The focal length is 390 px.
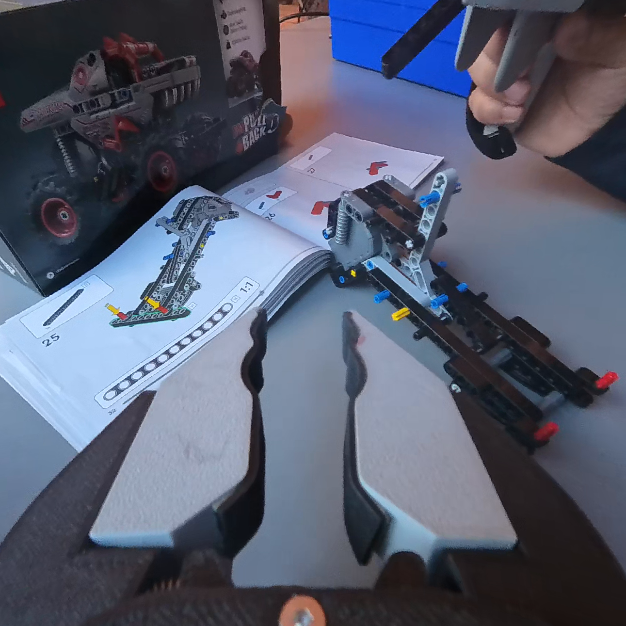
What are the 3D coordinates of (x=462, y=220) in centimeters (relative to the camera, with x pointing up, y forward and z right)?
(7.1, 32.8, 12.0)

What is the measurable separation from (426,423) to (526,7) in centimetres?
21.0

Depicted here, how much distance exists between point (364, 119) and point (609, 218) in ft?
0.919

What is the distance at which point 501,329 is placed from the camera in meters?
0.209

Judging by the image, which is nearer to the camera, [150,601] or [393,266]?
[150,601]

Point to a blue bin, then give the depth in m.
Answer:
[385, 16], 0.553 m

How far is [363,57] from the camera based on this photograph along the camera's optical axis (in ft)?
2.006

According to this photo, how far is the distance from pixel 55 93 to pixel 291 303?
17.8cm

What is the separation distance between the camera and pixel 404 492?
6.8 cm

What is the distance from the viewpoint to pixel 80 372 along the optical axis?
0.703 ft

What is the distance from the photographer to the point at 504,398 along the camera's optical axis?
18.2 cm

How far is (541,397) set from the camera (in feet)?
0.672

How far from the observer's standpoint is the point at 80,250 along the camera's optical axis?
274mm

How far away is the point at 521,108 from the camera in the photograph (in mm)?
278

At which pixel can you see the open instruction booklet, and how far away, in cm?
(168, 297), 25.0 cm

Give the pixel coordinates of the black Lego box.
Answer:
(68, 111)

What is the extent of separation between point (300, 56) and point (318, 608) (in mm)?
767

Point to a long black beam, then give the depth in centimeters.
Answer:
[421,35], 18.9 centimeters

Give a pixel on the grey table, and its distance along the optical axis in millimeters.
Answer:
(597,237), 309 millimeters

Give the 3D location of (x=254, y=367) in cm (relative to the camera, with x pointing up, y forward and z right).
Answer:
(-1.6, 10.4, -1.6)
